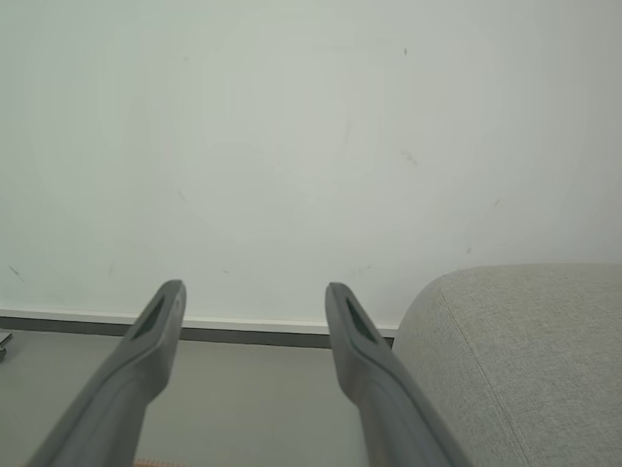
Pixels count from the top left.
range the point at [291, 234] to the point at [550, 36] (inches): 19.9
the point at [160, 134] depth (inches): 25.9
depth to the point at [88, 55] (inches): 23.9
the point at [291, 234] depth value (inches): 28.7
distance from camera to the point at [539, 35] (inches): 23.1
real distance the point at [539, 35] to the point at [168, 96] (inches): 23.3
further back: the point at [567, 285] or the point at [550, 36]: point at [550, 36]
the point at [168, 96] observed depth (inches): 24.9
